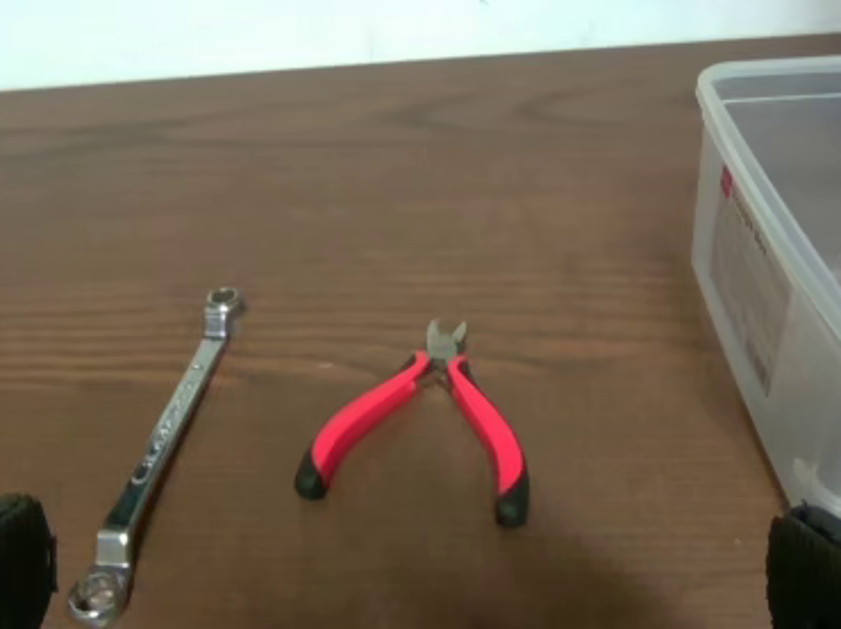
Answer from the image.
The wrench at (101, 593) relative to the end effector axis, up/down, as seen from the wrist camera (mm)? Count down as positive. 138
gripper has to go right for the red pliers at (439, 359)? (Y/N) Y
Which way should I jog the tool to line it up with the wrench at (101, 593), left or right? left
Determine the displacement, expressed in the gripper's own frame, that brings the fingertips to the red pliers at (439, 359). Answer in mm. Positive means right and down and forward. 13, 104, 209
